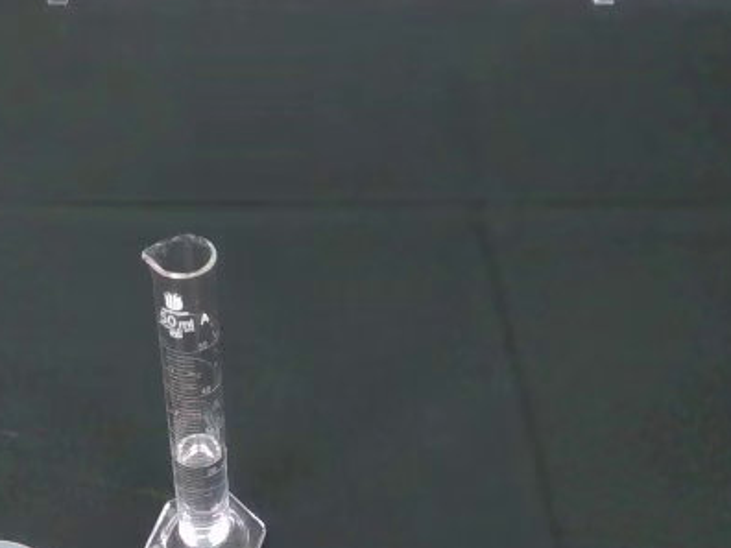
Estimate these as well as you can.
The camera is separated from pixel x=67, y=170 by 0.812 m.
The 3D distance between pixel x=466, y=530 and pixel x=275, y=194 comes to 0.303 m.
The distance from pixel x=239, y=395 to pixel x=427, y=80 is 0.375 m.
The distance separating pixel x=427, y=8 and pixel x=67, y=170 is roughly 0.378 m.
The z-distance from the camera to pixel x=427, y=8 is 1.015 m.
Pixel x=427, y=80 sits 0.925 m from the camera.
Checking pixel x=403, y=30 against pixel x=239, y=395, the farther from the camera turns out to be pixel x=403, y=30.
